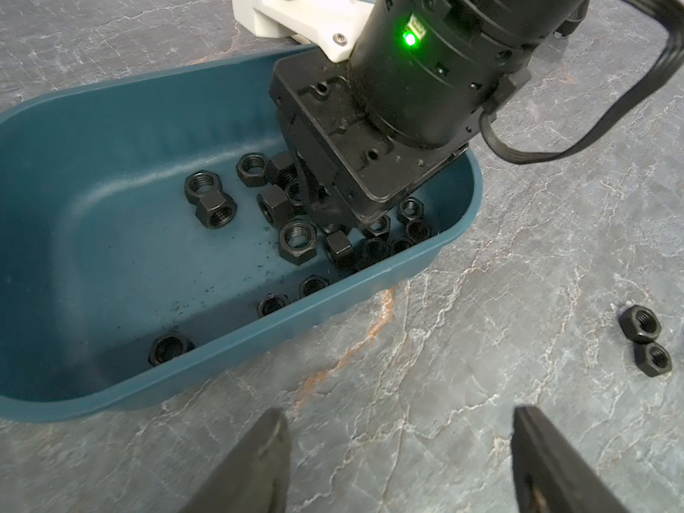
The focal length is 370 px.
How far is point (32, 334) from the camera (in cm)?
17.5
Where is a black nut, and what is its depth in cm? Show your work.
Pixel: (299, 236)
Opposite edges: (298, 219), (298, 264)
Span in pixels = 264 - 219 = 45 px
Real span ≈ 2.8 cm
Depth = focal length × real span / span in pixels = 370 × 2.8 / 45 = 23.0 cm
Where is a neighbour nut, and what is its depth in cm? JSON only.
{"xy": [277, 209], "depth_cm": 23.0}
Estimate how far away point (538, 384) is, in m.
0.225
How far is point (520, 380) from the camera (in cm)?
22.4
